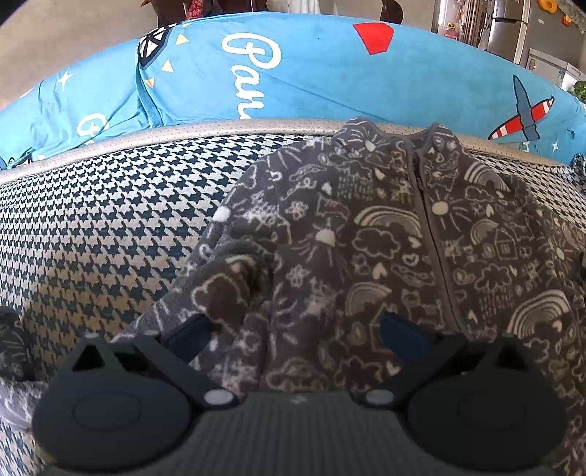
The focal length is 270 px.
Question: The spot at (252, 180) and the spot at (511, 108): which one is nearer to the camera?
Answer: the spot at (252, 180)

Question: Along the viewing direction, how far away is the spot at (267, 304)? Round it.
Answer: around 0.15 m

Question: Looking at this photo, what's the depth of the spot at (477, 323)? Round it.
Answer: around 0.17 m

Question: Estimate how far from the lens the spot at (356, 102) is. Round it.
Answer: around 0.33 m

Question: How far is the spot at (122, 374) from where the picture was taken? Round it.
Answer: around 0.06 m

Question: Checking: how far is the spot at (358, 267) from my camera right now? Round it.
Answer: around 0.20 m

